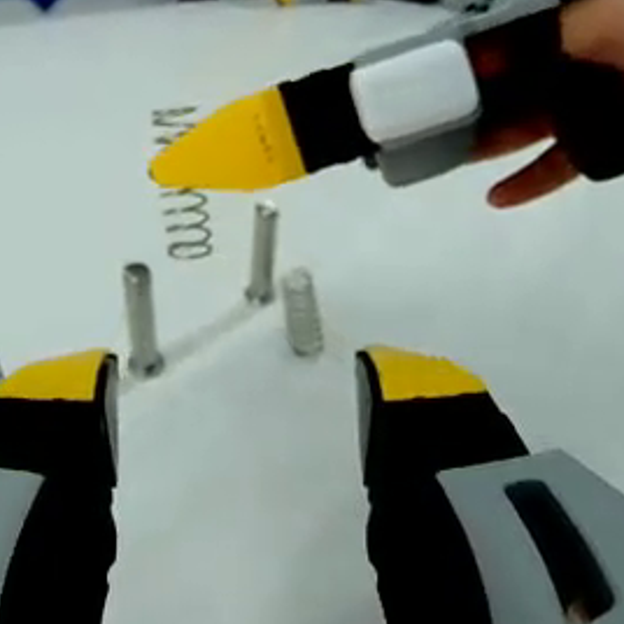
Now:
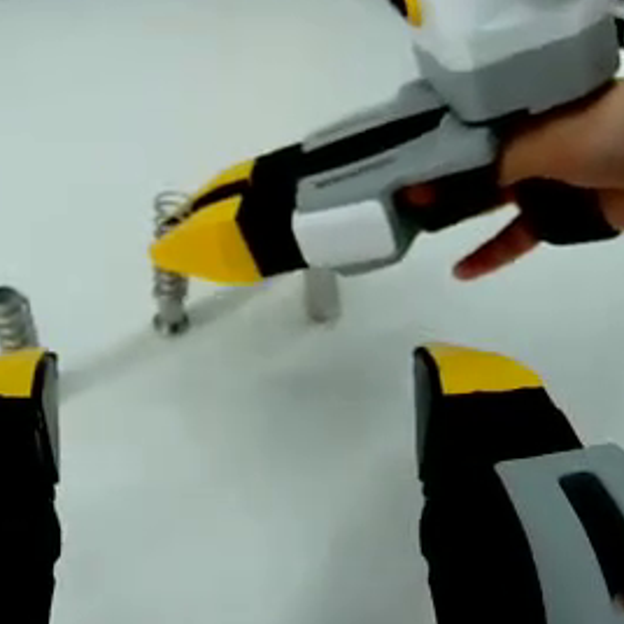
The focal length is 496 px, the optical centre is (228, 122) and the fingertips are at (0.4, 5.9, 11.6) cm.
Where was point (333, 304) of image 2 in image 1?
[314, 339]
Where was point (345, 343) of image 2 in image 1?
[326, 373]
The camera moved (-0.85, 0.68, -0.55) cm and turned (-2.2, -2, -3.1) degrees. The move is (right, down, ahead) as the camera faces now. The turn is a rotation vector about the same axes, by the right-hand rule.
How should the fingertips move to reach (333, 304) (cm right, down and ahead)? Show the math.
Match in image 1: (314, 339)
Lens distortion: large, but it has little effect on this depth
With the camera's turn undone = (314, 339) rotated by (2.2, 2, 3.1) degrees = (319, 323)
Parallax in y = 323 - 304 = 19 px
Pixels from centre = 323 - 122 = 201 px
Depth = (focal length * move down - pixels from centre * move ahead) / parallax = (496 * 0.68 - 201 * (-0.55)) / 19 = (337.28 - (-110.55)) / 19 = 447.83 / 19 = 23.6 cm
Right of the camera ≈ 5.3 cm
Down from the camera ≈ 9.3 cm
From the fingertips = (right, down, depth) - fingertips = (5.3, 9.3, 23.6) - (0.4, 5.9, 11.6) = (4.9, 3.4, 12.0) cm
Between the fingers? no
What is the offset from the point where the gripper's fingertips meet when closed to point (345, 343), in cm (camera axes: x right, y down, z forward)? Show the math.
Match in image 1: (326, 373)
Lens distortion: too large to triangulate
Depth by eye ≈ 21.4 cm
Right of the camera ≈ 5.6 cm
Down from the camera ≈ 10.5 cm
From the fingertips = (right, down, depth) - fingertips = (5.6, 10.5, 21.4) - (0.4, 5.9, 11.6) = (5.2, 4.6, 9.8) cm
Between the fingers? no
